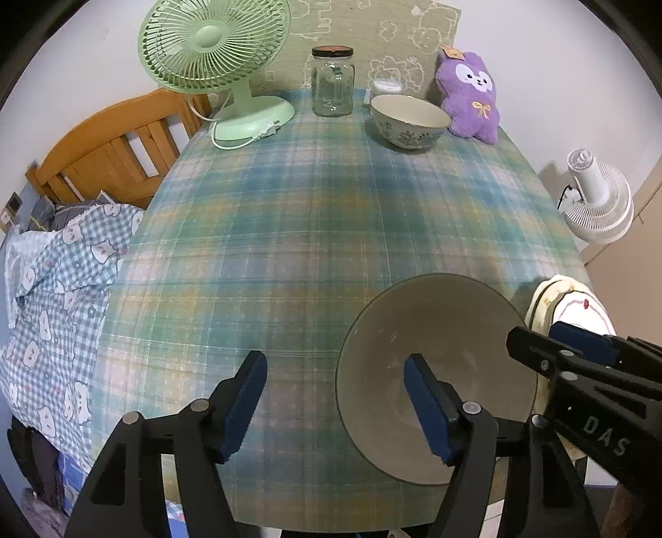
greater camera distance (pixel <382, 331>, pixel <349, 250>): Pixel <349, 250>
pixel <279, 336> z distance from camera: 222mm
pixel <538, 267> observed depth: 260mm
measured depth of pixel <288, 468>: 170mm
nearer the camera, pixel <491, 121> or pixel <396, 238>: Pixel <396, 238>
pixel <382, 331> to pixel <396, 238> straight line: 153mm
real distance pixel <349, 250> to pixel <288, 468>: 217mm
